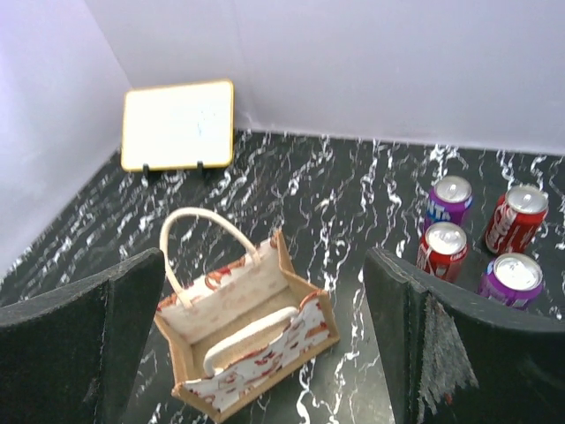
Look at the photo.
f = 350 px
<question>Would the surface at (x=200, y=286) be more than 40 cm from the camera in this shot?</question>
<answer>yes</answer>
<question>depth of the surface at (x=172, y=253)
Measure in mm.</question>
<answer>About 715 mm.</answer>
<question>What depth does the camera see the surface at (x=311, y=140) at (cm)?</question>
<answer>The depth is 86.2 cm.</answer>
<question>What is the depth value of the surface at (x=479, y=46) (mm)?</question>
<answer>Close to 609 mm.</answer>
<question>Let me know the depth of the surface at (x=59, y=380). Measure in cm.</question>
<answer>The depth is 7.7 cm.</answer>
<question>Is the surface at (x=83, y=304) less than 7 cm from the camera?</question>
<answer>no</answer>
